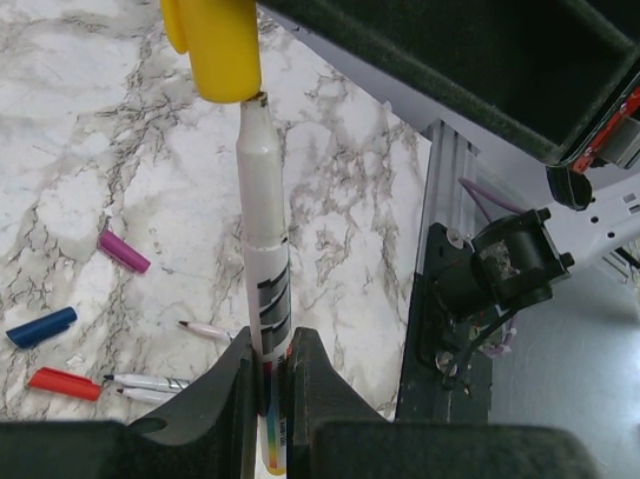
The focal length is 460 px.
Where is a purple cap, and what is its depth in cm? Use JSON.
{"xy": [124, 251], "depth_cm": 34.8}
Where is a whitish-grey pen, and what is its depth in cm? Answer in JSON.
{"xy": [264, 230], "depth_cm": 9.2}
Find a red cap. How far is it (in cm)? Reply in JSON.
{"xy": [66, 384], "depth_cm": 29.3}
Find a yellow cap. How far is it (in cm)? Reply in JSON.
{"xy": [213, 41], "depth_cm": 7.0}
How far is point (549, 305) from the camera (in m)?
0.666
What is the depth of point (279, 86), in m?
0.542
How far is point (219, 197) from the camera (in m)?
0.430
